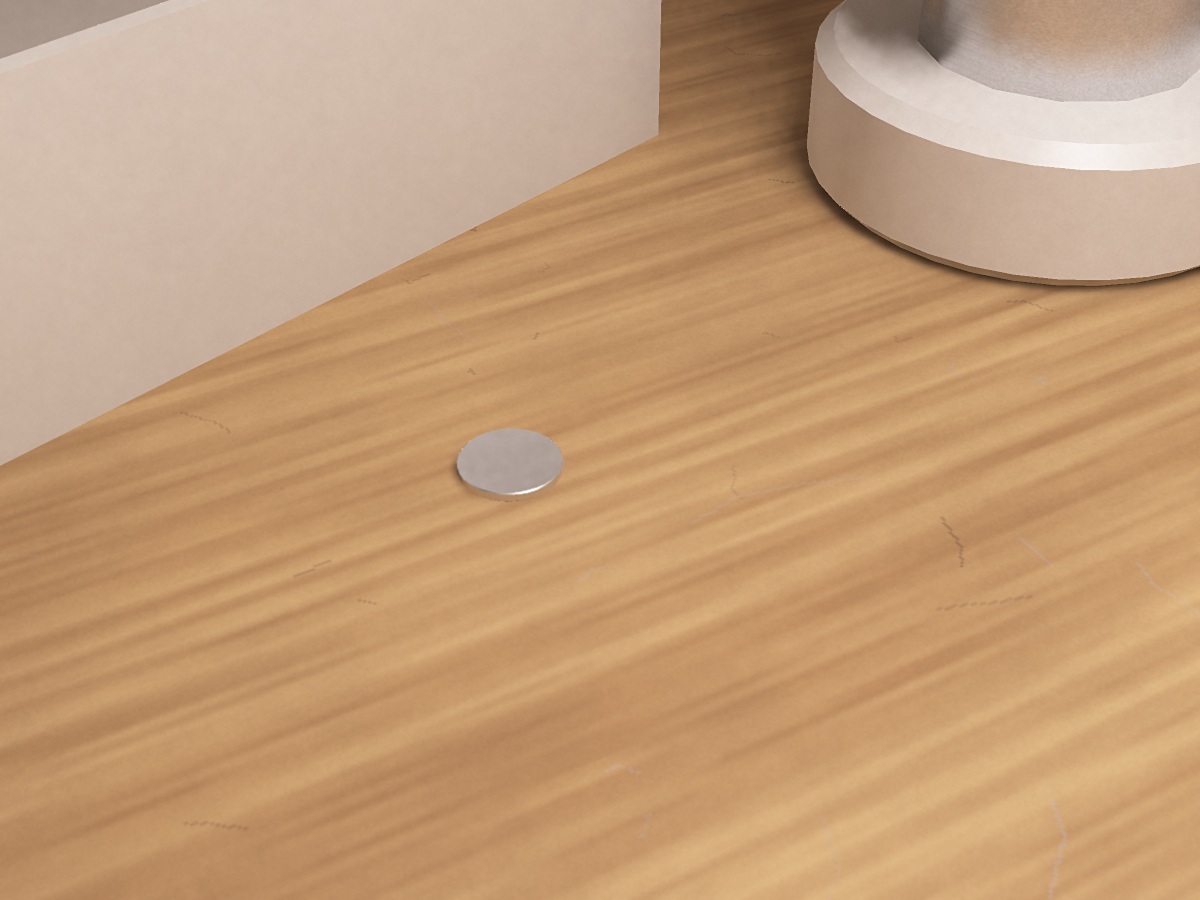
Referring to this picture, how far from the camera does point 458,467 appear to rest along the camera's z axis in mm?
316

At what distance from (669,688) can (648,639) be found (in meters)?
0.012

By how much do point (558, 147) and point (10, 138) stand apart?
145 millimetres

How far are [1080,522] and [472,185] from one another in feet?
0.525

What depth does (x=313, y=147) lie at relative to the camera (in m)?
0.343

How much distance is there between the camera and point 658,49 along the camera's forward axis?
413 mm

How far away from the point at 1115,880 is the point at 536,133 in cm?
22.3

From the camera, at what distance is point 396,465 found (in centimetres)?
31.9

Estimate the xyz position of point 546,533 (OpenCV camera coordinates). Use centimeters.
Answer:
(-1.0, 1.5, 30.4)

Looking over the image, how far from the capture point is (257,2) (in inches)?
12.49

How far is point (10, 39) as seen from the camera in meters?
0.467

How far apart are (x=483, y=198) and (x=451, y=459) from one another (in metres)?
0.091

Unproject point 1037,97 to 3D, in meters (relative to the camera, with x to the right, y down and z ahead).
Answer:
(0.096, -0.078, 0.366)

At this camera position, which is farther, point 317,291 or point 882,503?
point 317,291

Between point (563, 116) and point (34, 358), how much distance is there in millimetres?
143

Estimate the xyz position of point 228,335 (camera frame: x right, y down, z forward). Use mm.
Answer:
(-78, -24, 348)

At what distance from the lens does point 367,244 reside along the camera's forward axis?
0.367 m

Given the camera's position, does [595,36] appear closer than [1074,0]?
No

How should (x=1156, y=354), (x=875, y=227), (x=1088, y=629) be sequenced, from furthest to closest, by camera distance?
(x=875, y=227)
(x=1156, y=354)
(x=1088, y=629)

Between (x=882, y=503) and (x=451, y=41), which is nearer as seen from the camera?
(x=882, y=503)

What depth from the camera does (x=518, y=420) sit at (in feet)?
1.085

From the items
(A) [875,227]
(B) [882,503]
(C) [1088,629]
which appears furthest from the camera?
(A) [875,227]

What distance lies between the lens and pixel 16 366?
1.025 feet
